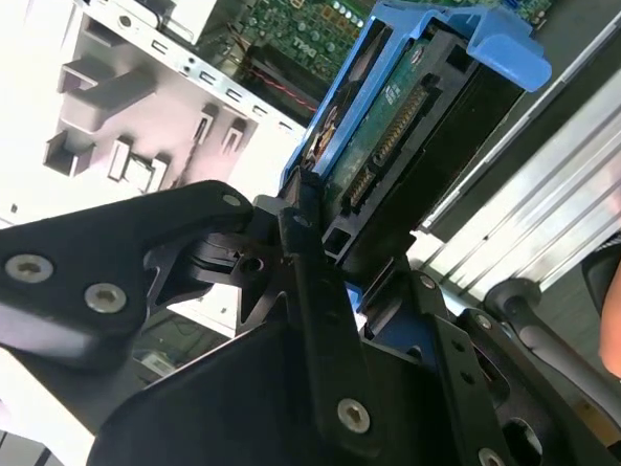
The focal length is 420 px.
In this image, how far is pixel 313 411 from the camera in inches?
2.41

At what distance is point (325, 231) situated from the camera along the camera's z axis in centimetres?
13.0

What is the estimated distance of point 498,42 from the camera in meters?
0.096

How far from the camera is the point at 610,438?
1983 millimetres

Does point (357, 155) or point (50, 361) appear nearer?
point (50, 361)

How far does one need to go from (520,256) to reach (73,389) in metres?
0.616

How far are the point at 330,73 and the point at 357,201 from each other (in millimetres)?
356

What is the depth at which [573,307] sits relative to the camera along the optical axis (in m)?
1.772

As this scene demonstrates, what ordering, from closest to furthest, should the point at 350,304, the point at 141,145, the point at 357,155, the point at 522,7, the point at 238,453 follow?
the point at 238,453 → the point at 350,304 → the point at 357,155 → the point at 522,7 → the point at 141,145

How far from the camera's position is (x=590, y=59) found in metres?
0.289

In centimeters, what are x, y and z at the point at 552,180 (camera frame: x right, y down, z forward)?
(30.8, -6.7, 52.1)

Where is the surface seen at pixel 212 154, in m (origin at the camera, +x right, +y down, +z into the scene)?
(-0.119, -0.095, 0.506)

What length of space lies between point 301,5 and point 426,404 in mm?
421

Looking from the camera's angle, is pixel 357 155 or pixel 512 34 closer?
pixel 512 34

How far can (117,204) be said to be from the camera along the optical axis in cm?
8.8

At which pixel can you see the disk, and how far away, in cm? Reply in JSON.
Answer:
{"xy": [401, 125], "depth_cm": 11.7}

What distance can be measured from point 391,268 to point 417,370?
4.6 centimetres

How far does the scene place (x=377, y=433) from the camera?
0.204 feet
